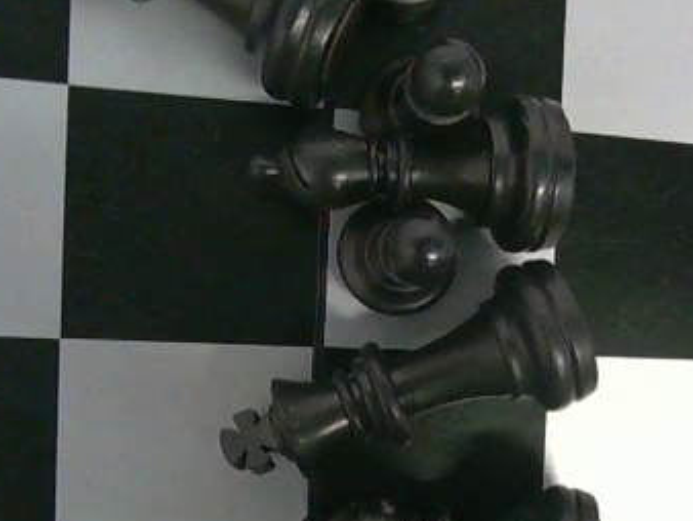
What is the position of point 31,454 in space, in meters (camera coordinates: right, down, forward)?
(-0.039, 0.025, 0.104)

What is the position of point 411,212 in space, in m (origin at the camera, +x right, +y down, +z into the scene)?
(0.007, -0.005, 0.090)

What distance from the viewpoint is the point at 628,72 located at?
0.375 feet

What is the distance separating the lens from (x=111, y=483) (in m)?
0.104

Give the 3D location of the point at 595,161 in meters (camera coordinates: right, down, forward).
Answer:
(0.035, -0.014, 0.113)

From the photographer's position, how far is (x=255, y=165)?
0.098m

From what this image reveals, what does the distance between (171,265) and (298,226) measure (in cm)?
1.7

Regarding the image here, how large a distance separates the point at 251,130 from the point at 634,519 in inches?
3.02

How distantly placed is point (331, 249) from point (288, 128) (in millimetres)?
17

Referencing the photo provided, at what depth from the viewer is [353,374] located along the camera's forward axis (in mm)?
97

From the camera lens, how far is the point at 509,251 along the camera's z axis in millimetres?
100

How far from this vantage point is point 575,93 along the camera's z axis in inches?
4.46

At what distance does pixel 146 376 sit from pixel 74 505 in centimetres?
1.9

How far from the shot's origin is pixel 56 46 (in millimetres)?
107

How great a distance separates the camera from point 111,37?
0.108m

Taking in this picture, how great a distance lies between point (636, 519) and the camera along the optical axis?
11.1cm

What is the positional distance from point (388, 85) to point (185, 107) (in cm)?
2.6

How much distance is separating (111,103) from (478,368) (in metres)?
0.057
